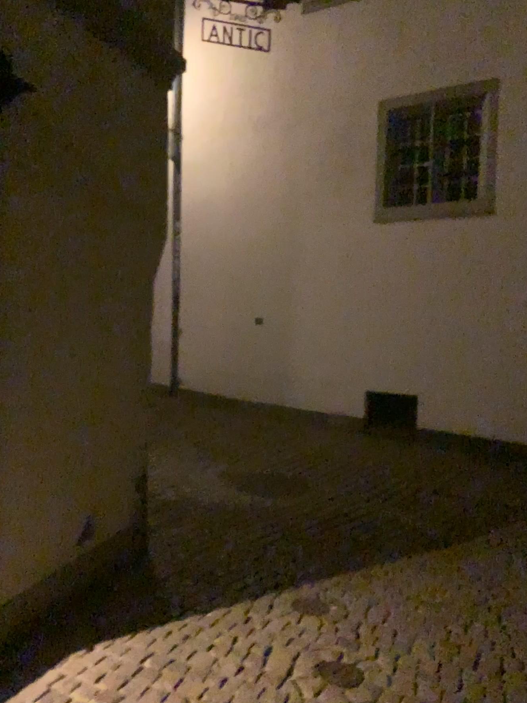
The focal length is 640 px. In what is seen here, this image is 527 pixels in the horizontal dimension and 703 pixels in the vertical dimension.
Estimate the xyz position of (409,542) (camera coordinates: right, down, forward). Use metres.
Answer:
(0.95, 1.24, 4.21)

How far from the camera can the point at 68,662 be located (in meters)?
2.62

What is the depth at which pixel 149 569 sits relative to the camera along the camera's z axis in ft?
11.7

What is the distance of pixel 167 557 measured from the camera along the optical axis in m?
3.73

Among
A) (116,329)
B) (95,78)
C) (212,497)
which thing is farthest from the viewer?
(212,497)

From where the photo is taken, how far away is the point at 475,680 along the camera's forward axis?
2722 mm

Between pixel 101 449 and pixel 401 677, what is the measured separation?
1.80m

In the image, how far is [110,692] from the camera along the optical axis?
8.02ft

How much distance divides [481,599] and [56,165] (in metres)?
3.06

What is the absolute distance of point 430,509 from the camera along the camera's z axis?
4.80 m

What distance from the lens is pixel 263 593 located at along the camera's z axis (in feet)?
11.0

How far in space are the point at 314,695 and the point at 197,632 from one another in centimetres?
66

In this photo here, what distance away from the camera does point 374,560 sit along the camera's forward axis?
153 inches

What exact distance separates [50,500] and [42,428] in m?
0.35

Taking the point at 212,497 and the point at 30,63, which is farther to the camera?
the point at 212,497

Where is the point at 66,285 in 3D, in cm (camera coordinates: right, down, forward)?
(-93, -31, 302)

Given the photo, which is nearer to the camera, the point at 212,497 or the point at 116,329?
the point at 116,329

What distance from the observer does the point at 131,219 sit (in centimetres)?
354

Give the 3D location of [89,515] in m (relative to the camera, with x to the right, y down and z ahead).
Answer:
(-0.89, 0.84, 3.30)

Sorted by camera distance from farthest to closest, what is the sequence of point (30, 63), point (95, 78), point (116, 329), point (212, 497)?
point (212, 497), point (116, 329), point (95, 78), point (30, 63)

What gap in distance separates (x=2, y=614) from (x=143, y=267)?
1.89 m

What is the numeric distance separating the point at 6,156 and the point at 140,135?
108cm
